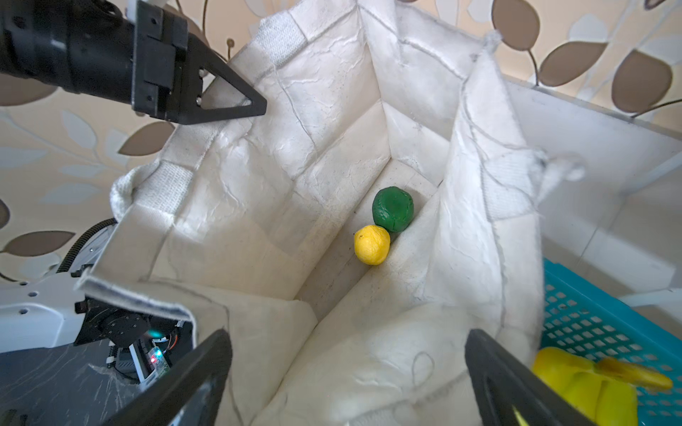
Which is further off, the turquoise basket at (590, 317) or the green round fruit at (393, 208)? The green round fruit.
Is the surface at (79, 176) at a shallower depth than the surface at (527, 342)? Nope.
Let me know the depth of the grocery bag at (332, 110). 12 in.
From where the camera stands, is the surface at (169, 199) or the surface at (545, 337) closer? The surface at (169, 199).
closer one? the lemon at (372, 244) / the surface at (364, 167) The lemon at (372, 244).
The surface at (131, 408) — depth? 2 in.
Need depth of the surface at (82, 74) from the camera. 6 in.
